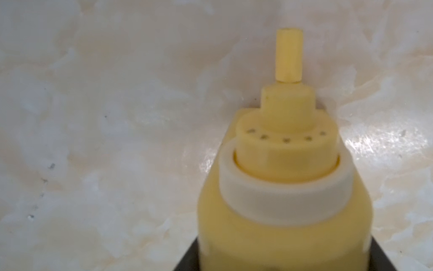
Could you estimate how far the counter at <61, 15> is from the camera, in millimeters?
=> approx. 139 mm
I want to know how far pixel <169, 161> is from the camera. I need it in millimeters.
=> approx. 158 mm
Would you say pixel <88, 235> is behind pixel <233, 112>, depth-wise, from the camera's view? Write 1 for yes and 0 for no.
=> 1
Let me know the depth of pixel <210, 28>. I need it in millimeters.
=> approx. 126 mm
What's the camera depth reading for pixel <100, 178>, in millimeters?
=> approx. 170 mm
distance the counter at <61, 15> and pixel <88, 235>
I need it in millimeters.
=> approx. 111 mm
